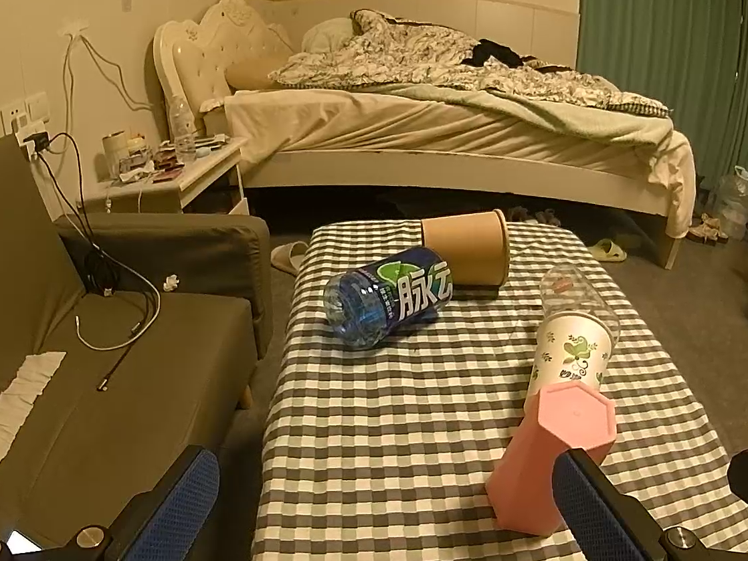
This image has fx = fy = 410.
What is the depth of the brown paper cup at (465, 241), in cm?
44.9
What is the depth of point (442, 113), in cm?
127.1
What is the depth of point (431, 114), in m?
1.276
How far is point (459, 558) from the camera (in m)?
0.233
